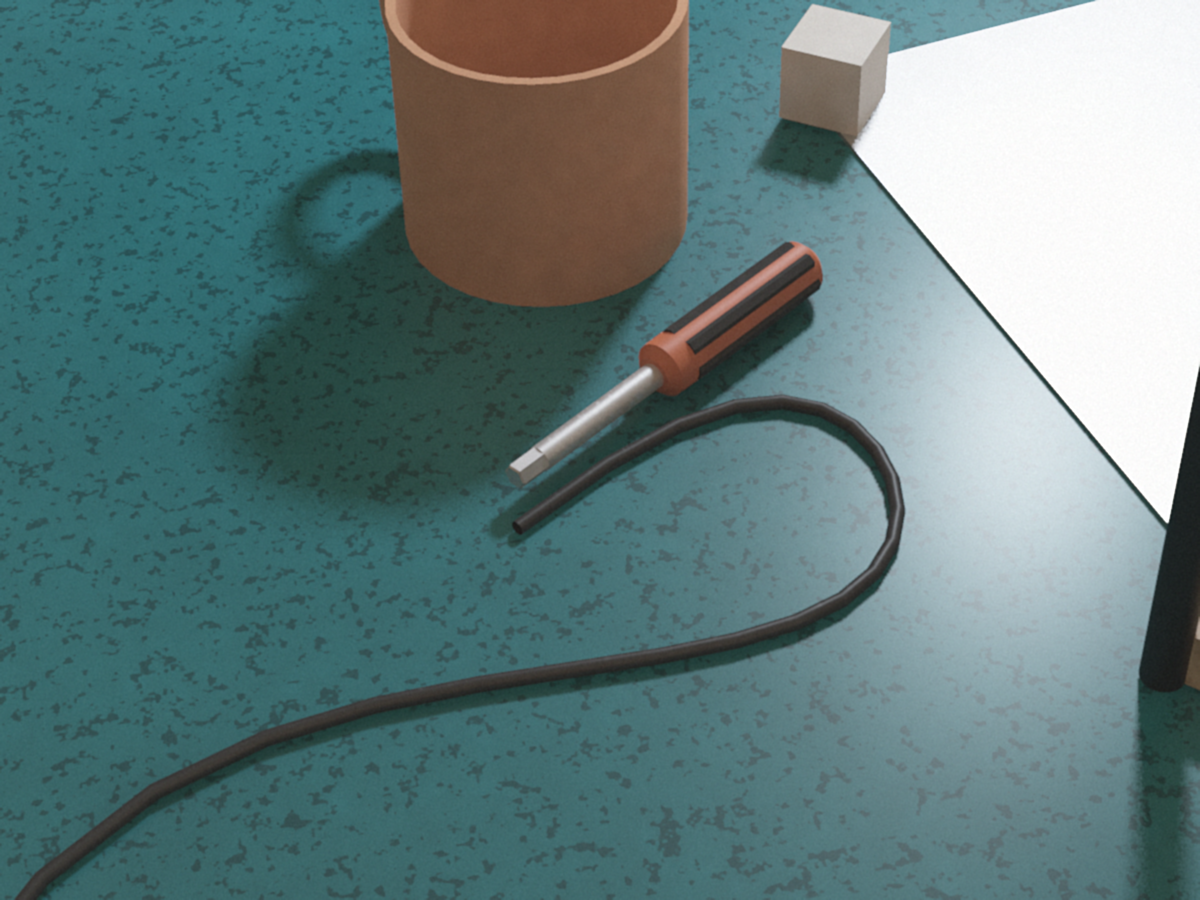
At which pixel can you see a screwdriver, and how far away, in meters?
(689,348), 0.691 meters

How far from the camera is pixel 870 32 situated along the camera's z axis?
785 mm

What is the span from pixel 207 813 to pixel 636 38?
29.2cm

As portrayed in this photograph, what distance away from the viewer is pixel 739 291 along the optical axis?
707 millimetres

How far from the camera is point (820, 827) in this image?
1.918 feet

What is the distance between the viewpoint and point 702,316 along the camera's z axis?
0.699 meters

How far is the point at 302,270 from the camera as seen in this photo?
747 mm

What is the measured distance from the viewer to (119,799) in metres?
0.595

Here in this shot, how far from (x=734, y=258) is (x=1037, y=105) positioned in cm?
12.9

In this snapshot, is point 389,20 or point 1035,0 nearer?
point 389,20

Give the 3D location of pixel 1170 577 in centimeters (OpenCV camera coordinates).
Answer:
(13.8, 3.1, 58.6)

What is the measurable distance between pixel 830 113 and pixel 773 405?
139mm

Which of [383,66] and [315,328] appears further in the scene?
[383,66]

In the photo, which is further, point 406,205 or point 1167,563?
point 406,205

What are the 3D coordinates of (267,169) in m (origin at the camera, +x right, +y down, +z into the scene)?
(-0.108, -0.091, 0.786)

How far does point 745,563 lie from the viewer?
2.134 feet

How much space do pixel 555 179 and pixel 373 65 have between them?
0.505ft

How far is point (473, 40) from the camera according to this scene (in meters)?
0.761
